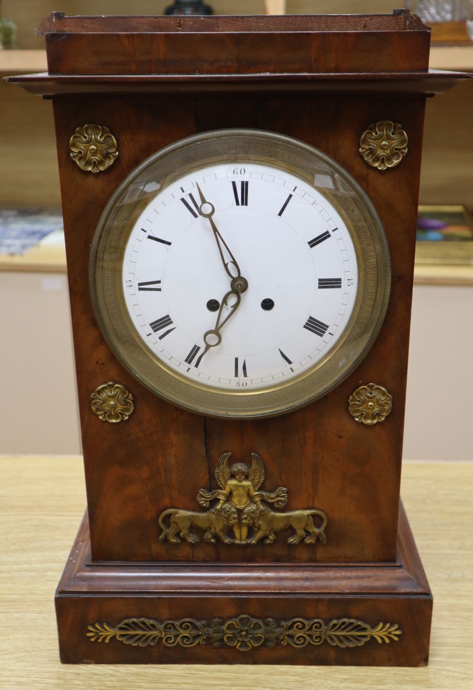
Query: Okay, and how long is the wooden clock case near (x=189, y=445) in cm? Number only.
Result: 51.9
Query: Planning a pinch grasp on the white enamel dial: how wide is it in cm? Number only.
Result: 18.0
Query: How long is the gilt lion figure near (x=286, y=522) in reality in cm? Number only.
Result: 6.7
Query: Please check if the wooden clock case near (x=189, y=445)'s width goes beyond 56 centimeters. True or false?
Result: False.
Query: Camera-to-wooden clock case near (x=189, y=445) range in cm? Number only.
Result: 95.5
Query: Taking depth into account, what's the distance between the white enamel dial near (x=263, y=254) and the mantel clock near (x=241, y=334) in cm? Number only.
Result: 6.5
